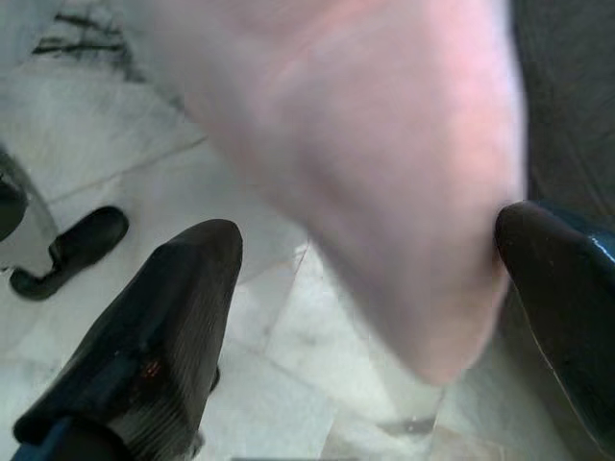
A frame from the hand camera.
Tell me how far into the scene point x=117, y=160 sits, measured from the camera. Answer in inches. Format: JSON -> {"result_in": 26.6}
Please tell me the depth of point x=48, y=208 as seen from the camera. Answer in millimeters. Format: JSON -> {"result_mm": 641}
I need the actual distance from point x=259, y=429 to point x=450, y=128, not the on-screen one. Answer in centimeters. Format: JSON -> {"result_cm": 63.3}
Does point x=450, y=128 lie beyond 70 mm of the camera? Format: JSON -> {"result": true}
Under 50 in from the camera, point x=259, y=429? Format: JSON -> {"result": true}
